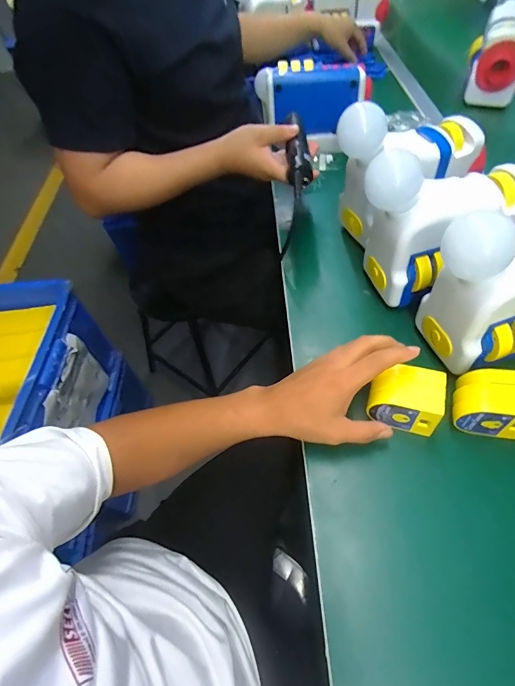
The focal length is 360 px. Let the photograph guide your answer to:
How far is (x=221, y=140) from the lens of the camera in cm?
55.6

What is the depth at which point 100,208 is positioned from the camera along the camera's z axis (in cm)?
60.1

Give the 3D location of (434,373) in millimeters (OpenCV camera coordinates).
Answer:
(187, 32, 366)

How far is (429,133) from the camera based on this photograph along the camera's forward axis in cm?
49.1

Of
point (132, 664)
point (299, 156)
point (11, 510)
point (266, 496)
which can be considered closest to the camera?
point (11, 510)

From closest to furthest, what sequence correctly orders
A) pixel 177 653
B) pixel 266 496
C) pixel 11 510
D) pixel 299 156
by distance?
pixel 11 510
pixel 177 653
pixel 299 156
pixel 266 496

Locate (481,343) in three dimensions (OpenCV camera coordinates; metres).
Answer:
(0.237, 0.001, 0.363)

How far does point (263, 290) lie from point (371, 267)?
13.94 inches

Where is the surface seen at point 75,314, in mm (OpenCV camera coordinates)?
(-406, -64, 847)

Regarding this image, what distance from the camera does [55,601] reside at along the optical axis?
0.784 ft

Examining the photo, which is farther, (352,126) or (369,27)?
(369,27)

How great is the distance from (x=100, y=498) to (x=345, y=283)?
1.377ft

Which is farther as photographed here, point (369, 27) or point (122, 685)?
point (369, 27)

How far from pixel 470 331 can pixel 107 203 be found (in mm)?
554

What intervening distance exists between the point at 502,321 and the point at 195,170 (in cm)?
48.8

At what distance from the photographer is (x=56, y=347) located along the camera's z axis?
2.485 feet

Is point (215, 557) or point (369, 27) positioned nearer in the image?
point (215, 557)

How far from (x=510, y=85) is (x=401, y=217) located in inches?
24.84

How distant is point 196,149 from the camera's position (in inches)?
22.24

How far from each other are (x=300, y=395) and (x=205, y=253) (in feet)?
1.554

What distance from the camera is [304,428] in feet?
1.185

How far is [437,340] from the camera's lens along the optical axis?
407 millimetres

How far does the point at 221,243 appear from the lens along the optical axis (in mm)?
733
